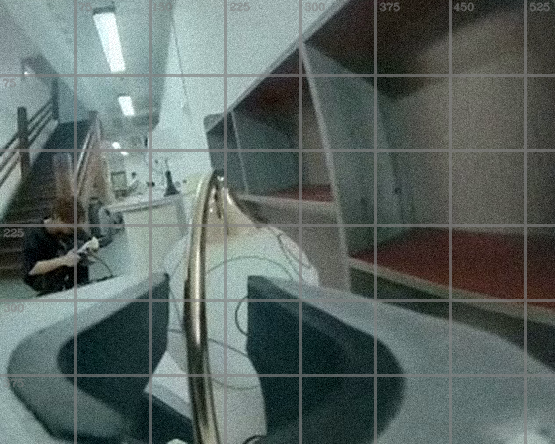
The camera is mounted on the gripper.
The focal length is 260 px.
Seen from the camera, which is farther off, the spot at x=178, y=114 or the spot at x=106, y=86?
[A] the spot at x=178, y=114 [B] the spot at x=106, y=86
[B]
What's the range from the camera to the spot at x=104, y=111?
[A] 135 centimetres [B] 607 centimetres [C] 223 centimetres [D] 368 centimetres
[D]
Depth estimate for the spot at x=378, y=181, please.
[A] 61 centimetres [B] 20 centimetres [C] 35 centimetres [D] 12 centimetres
[C]
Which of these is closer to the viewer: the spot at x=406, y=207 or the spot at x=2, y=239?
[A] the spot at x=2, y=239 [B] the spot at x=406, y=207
[B]
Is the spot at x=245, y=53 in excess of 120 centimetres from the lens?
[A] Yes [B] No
[B]
